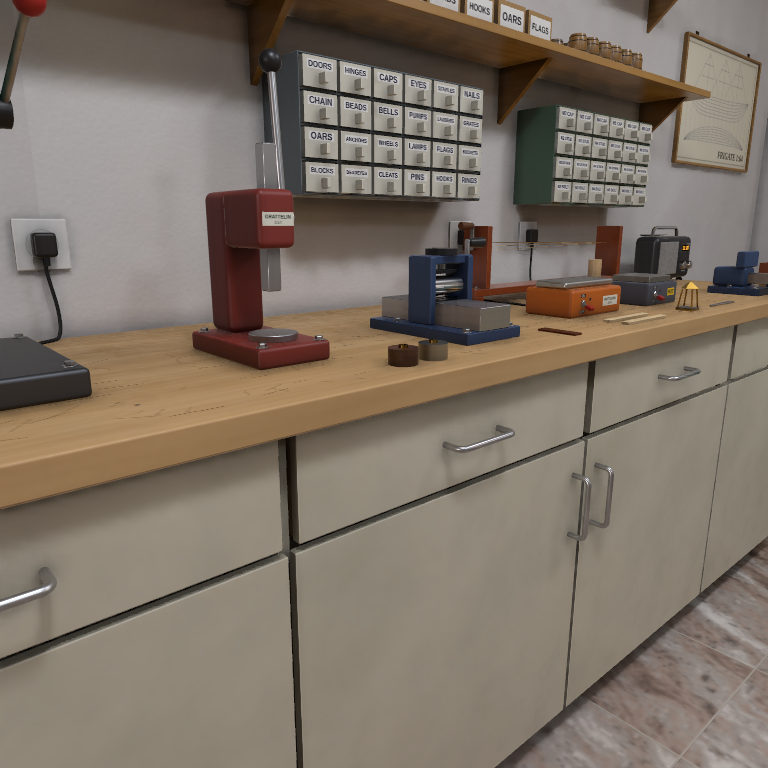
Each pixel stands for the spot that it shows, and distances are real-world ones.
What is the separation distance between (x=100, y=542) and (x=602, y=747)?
120.4 cm

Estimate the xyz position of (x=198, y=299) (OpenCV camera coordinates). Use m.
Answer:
(-0.370, -0.168, 1.262)

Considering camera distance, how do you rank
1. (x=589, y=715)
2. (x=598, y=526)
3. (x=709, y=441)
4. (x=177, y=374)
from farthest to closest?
(x=709, y=441) > (x=589, y=715) > (x=598, y=526) > (x=177, y=374)

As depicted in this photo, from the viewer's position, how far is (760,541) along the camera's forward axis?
2.02 meters

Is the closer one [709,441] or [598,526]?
[598,526]

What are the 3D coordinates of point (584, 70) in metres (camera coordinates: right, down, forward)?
(0.545, -0.853, 1.722)

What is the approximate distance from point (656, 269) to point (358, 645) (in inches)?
68.65

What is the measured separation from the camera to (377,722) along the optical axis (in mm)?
936

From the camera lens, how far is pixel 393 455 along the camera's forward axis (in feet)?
2.81

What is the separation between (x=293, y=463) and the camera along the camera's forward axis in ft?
2.48

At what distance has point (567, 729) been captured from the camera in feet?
4.55

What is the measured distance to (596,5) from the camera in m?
1.93

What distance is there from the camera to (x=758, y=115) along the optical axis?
284.2 centimetres

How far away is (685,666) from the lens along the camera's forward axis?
5.200 feet

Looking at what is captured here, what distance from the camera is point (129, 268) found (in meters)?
1.16

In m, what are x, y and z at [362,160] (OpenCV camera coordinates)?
(-0.044, -0.458, 1.297)

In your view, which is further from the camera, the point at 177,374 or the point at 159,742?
the point at 177,374

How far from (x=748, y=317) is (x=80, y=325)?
4.894 feet

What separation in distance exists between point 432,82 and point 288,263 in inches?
19.97

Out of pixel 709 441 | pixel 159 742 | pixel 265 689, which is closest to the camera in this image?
pixel 159 742

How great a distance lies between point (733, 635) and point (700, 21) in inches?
84.21

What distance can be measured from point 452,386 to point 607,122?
1355 mm

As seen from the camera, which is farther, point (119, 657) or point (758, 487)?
point (758, 487)
